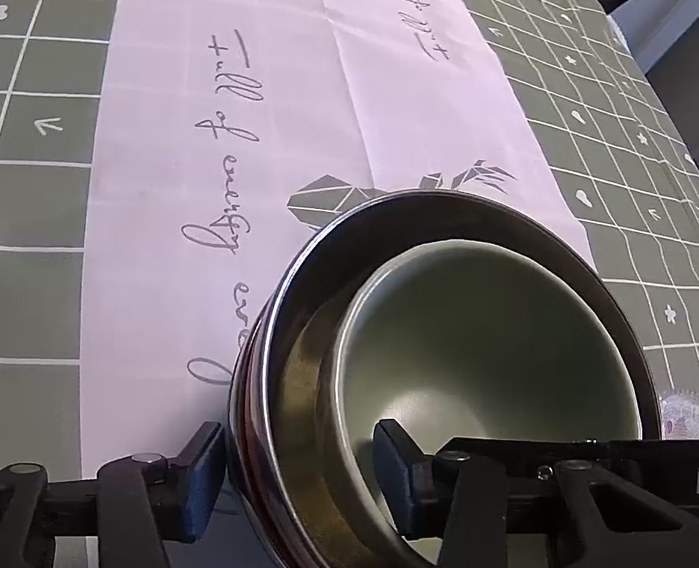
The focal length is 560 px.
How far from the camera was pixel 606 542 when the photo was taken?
0.217 ft

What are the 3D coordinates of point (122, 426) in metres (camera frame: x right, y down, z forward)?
(-0.081, 0.051, 0.185)

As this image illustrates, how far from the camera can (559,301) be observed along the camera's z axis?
16.0 centimetres

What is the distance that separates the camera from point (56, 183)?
219mm

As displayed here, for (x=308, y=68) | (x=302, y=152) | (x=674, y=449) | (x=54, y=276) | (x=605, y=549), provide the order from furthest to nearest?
(x=308, y=68) > (x=302, y=152) > (x=54, y=276) > (x=674, y=449) > (x=605, y=549)

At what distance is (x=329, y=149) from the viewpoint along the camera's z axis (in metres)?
0.294

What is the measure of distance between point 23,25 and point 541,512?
336mm

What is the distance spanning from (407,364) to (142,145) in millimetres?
171

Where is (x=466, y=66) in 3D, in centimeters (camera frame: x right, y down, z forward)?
(9.3, -17.0, 40.6)

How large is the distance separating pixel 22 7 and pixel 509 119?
1.118 ft

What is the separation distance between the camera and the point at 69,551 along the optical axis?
15.4 cm

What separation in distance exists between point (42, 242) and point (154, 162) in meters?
0.067

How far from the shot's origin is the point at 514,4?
1.730 feet

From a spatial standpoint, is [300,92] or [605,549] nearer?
[605,549]

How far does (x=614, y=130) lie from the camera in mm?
469

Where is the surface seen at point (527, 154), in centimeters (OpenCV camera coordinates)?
(12.8, -9.2, 37.7)

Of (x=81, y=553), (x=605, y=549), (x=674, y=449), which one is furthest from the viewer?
(x=81, y=553)

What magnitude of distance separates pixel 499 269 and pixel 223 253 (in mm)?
127

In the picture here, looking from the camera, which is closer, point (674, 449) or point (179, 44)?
point (674, 449)

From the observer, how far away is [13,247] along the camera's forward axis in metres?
0.197

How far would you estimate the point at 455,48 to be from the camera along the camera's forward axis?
0.414 meters

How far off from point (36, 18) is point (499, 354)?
0.304 metres

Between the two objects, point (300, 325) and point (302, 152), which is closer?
point (300, 325)
